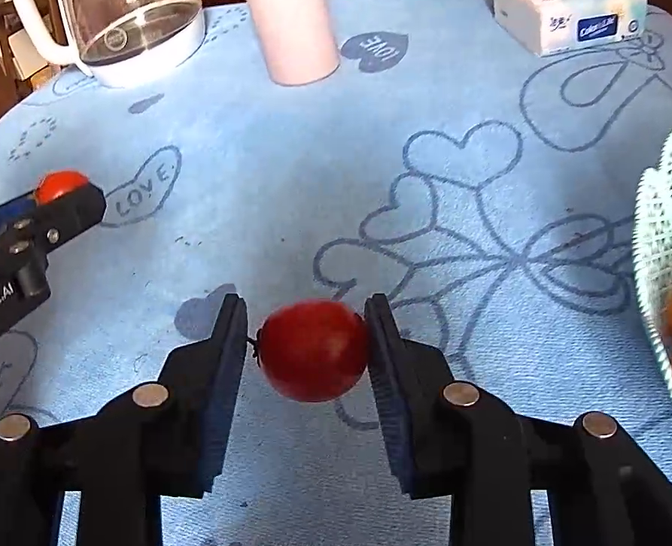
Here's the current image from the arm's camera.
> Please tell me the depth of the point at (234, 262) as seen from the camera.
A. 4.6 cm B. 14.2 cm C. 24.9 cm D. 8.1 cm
C. 24.9 cm
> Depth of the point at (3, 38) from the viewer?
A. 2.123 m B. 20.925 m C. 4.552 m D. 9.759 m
A. 2.123 m
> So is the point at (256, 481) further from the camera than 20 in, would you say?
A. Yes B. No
B. No
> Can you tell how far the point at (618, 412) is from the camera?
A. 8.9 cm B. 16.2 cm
B. 16.2 cm
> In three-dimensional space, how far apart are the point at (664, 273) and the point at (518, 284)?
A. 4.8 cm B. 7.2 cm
B. 7.2 cm
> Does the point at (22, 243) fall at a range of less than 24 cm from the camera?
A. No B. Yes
B. Yes
